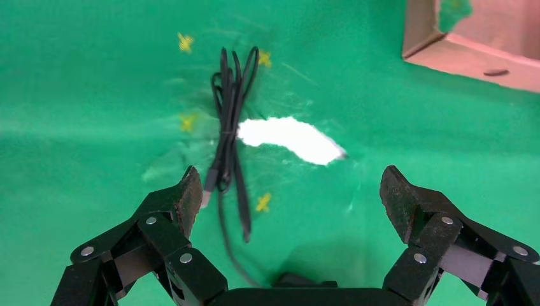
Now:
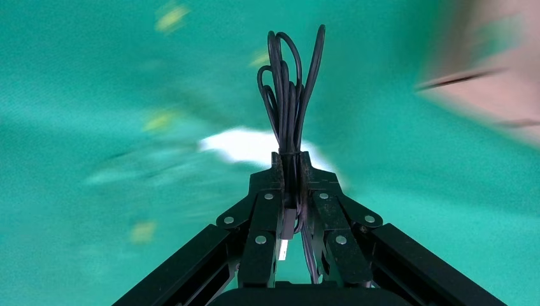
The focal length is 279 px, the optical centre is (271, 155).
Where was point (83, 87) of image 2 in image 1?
[129, 103]
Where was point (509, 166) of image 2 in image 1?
[502, 113]
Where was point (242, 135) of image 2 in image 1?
[261, 121]
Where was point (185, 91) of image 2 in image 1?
[209, 93]
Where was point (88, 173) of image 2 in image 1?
[142, 171]
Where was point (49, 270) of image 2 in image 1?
hidden
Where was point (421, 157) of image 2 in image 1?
[419, 117]
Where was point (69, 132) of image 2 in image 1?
[124, 140]
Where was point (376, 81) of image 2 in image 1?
[365, 59]
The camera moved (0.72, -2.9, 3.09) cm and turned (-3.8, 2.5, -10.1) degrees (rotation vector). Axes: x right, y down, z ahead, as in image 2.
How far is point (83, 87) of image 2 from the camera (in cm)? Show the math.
Match in image 1: (129, 103)
Lens distortion: small
Without the rotation = (129, 103) rotated by (3.8, -2.5, 10.1) degrees = (124, 56)
Parallax in x = 124 − 83 = 41 px
Pixels from centre = 124 − 271 = -147 px
Depth = (focal length × move right − pixels from centre × move ahead) ÷ parallax = (279 × 0.72 − (-147) × 3.09) ÷ 41 = (200.88 − (-454.23)) ÷ 41 = 655.11 ÷ 41 = 16.0 cm
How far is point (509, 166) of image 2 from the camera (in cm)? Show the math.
Match in image 1: (502, 113)
Lens distortion: small
Without the rotation = (502, 113) rotated by (3.8, -2.5, 10.1) degrees = (489, 135)
Parallax in y = 135 − 166 = -31 px
Pixels from centre = 135 − 155 = -20 px
Depth = (focal length × move down − pixels from centre × move ahead) ÷ parallax = (279 × (-2.9) − (-20) × 3.09) ÷ (-31) = (-809.1 − (-61.8)) ÷ (-31) = -747.3 ÷ (-31) = 24.1 cm
